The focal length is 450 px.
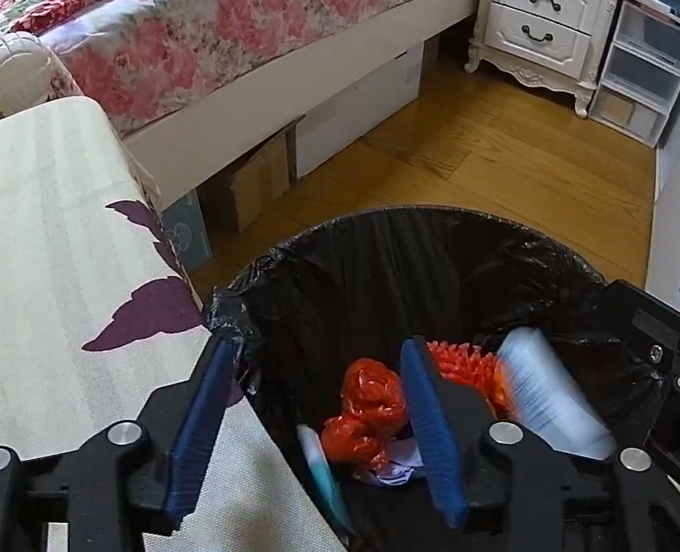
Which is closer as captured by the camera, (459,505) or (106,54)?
(459,505)

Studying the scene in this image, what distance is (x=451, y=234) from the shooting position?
30.9 centimetres

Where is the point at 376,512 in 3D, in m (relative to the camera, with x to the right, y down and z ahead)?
(0.023, 0.147, 0.250)

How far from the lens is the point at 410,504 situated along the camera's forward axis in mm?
259

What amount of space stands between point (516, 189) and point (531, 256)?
1021 mm

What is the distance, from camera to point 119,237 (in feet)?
0.610

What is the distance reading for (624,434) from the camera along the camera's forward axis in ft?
0.740

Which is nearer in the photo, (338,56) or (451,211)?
(451,211)

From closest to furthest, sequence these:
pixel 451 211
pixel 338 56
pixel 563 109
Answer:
pixel 451 211, pixel 338 56, pixel 563 109

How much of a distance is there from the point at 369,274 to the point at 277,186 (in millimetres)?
846

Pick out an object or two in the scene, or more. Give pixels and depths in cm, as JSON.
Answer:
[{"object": "orange bag", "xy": [368, 408], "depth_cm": 27.2}, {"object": "teal packet", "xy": [325, 477], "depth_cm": 25.3}]

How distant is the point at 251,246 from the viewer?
1030mm

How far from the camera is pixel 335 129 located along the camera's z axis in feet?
3.886

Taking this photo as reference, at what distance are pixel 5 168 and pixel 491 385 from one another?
34.2 centimetres

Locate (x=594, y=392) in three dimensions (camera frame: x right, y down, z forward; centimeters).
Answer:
(17.1, 8.1, 26.2)

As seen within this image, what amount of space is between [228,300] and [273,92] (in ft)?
2.336

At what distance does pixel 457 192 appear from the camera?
1191 millimetres

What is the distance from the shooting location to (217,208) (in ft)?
3.202
